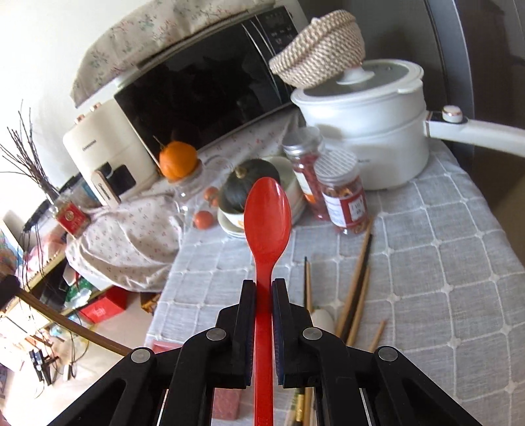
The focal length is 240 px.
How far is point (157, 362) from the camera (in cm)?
6.7
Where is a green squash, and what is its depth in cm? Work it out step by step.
Position in the image: (234, 193)
Edge pixels: (218, 206), (272, 164)
Apparent span = sqrt((272 - 218)**2 + (206 - 164)**2) = 68 px
Actual span ~ 11.9 cm
Depth = focal length * actual span / apparent span = 240 * 11.9 / 68 = 42.0 cm
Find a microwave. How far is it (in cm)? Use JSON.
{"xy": [208, 86], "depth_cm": 48.7}
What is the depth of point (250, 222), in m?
0.123
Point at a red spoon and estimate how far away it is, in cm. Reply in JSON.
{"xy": [266, 210], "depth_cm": 12.5}
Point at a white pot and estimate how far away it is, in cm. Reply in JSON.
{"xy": [372, 111], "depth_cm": 28.0}
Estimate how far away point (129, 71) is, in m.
0.399
